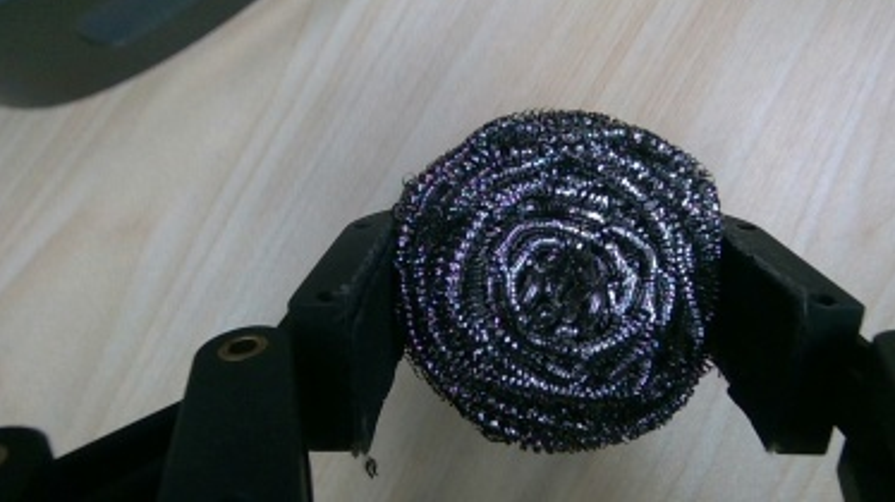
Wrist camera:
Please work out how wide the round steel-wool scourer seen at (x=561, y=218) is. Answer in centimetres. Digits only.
5.3
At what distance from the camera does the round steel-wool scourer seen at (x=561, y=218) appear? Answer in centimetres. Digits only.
8.3
